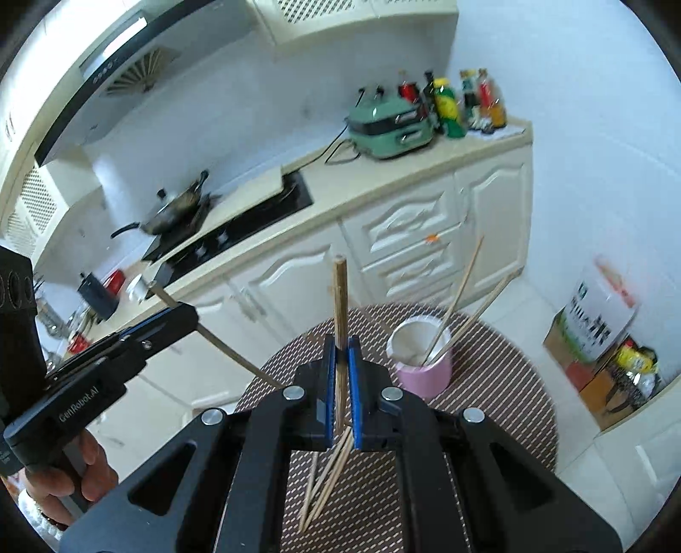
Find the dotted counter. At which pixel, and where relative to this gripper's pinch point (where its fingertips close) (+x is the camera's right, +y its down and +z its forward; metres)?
(502,409), offset (0.232, 0.151, 0.160)

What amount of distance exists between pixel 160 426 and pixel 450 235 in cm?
162.4

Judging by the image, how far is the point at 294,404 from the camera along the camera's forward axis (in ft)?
0.23

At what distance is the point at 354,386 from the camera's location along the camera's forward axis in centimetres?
8.3

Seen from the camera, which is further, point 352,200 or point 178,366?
point 178,366

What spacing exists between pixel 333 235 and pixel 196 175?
814 millimetres

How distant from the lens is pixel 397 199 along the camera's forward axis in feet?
2.48

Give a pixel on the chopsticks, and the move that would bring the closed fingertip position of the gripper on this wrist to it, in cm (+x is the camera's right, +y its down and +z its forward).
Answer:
(331, 483), offset (-1.3, 26.6, 16.9)

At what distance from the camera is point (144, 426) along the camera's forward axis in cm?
87.0

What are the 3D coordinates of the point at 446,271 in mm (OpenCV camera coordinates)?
(424, -27, 991)

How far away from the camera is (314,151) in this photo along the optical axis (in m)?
1.12

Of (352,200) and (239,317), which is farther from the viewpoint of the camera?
(239,317)

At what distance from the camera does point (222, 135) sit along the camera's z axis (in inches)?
38.85

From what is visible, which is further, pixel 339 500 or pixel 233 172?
pixel 233 172

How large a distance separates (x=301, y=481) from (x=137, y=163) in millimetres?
1427

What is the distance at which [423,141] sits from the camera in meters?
0.77

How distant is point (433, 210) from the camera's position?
2.645 ft

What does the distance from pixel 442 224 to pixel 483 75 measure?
63.4 cm

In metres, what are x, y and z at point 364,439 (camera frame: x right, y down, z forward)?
(0.007, 0.047, 0.066)

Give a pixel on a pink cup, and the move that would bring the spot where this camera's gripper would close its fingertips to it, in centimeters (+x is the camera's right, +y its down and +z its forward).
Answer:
(424, 368), offset (9.8, 7.0, 15.7)
